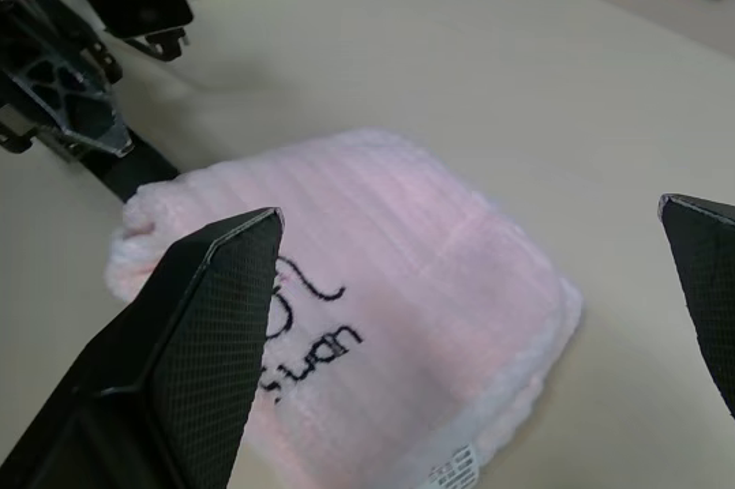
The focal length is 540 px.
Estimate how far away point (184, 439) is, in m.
0.062
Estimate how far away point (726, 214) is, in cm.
8.4
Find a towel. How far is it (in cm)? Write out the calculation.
Pixel: (386, 259)
Endpoints: (229, 160), (491, 457)
Size in pixels = sqrt((491 - 229)^2 + (457 - 160)^2) = 396 px
Real size ≈ 16.0 cm
Distance from the camera = focal length * real size / size in pixels = 540 * 16.0 / 396 = 21.8 cm
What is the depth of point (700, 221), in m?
0.088
